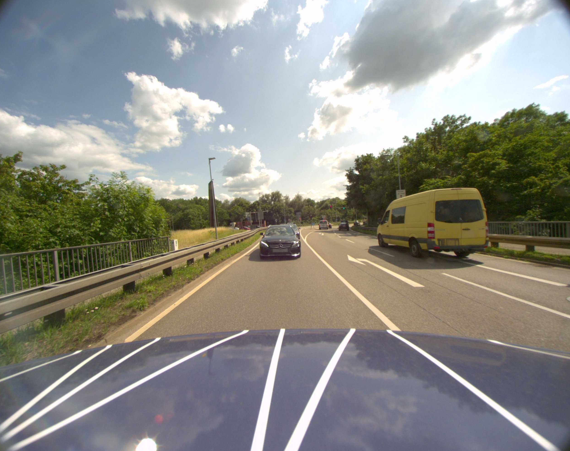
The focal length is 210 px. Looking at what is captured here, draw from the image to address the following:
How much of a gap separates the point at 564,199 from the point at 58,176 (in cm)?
2548

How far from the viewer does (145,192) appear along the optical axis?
8.83 metres

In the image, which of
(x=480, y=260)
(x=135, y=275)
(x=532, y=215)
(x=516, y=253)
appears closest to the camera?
(x=135, y=275)

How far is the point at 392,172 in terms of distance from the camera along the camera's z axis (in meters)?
26.6

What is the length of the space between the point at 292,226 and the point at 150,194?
14.2 meters

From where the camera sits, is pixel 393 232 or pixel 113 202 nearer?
pixel 113 202

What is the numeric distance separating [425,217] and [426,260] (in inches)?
61.8

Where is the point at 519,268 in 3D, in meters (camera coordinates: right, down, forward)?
(7.78, 1.43, 6.92)

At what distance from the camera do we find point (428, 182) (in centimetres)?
1713

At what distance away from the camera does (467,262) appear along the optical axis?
810 centimetres

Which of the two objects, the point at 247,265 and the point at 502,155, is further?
the point at 502,155

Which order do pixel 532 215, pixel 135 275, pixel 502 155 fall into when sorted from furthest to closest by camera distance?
1. pixel 502 155
2. pixel 532 215
3. pixel 135 275

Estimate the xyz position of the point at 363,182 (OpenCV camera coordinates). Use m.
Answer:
(12.32, -6.73, 32.37)

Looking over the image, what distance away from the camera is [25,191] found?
31.0ft

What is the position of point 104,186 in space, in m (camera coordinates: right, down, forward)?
(-6.67, -1.46, 7.64)

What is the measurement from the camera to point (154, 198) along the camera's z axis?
8848mm

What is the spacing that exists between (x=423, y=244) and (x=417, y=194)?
1771cm

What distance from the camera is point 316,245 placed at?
1516 cm

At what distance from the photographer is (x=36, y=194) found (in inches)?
350

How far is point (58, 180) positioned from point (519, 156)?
29.6 meters

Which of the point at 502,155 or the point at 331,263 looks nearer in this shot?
the point at 331,263

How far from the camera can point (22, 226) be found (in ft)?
22.1

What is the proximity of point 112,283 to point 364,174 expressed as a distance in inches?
1344
